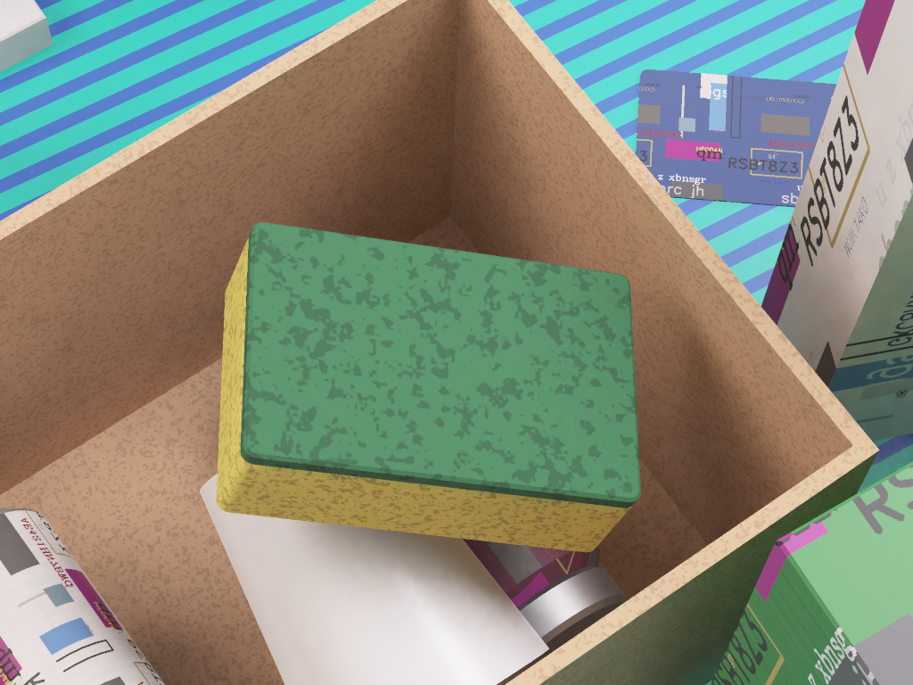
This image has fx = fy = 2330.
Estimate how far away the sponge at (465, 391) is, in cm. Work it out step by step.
True size ≈ 11.9 cm
Edge pixels: (222, 364), (636, 411)
Size in pixels = √((636 - 222)² + (411 - 364)²) = 417 px
Depth = focal length · true size / size in pixels = 2330 · 11.9 / 417 = 66.5 cm
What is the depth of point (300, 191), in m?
0.768
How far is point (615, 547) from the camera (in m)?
0.814
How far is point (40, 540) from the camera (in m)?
0.742
